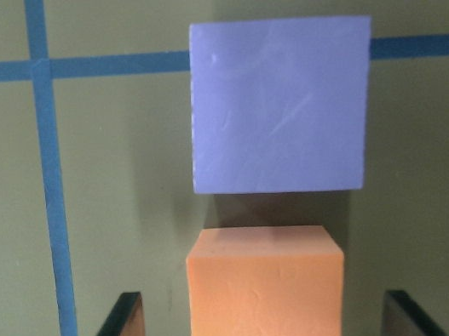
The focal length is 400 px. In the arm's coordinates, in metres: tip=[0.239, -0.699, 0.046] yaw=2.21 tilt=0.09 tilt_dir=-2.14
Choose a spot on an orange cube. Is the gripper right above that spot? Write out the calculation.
Orange cube: pixel (265, 284)
Spot straight below the gripper: (262, 299)
Gap right in the picture ~ 0.001 m
Gap up in the picture ~ 0.008 m
Picture right, in the arm's axes = (cos(yaw), sin(yaw)) = (cos(2.21), sin(2.21)) = (-0.597, 0.803)
Picture up, in the arm's axes = (-sin(yaw), cos(yaw)) = (-0.803, -0.597)
Move = gap right * picture right + gap up * picture up = 0.001 * (-0.597, 0.803) + 0.008 * (-0.803, -0.597) = (-0.007, -0.004) m
Target = tip + move = (0.239, -0.699) + (-0.007, -0.004) = (0.232, -0.703) m
Length of the move = sqrt((-0.007)**2 + (-0.004)**2) = 0.008 m
Lined up (within 0.02 m)? 0.008 < 0.02, so yes
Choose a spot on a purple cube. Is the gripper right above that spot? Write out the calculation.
Purple cube: pixel (279, 85)
Spot straight below the gripper: (262, 299)
Gap right in the picture ~ 0.007 m
Gap up in the picture ~ 0.081 m
Picture right, in the arm's axes = (cos(yaw), sin(yaw)) = (cos(2.21), sin(2.21)) = (-0.597, 0.803)
Picture up, in the arm's axes = (-sin(yaw), cos(yaw)) = (-0.803, -0.597)
Move = gap right * picture right + gap up * picture up = 0.007 * (-0.597, 0.803) + 0.081 * (-0.803, -0.597) = (-0.069, -0.043) m
Target = tip + move = (0.239, -0.699) + (-0.069, -0.043) = (0.170, -0.742) m
Length of the move = sqrt((-0.069)**2 + (-0.043)**2) = 0.081 m
Lined up (within 0.02 m)? 0.081 >= 0.02, so no
